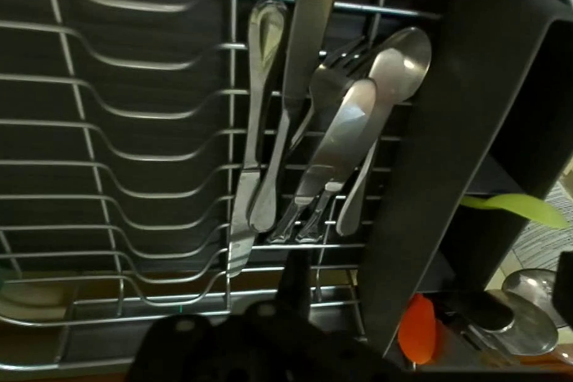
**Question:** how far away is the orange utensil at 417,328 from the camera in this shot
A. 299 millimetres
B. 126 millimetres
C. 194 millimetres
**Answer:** A

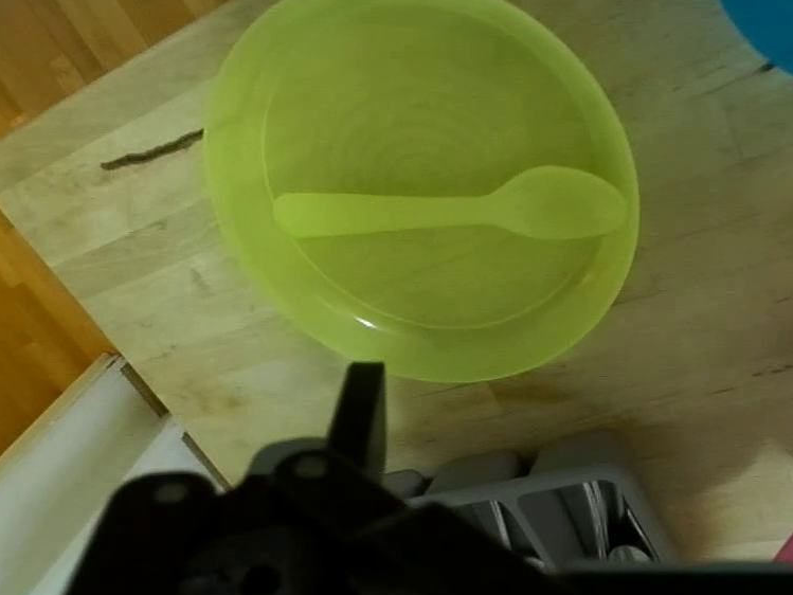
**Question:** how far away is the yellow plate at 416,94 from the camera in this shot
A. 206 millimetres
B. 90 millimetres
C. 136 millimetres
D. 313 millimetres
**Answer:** D

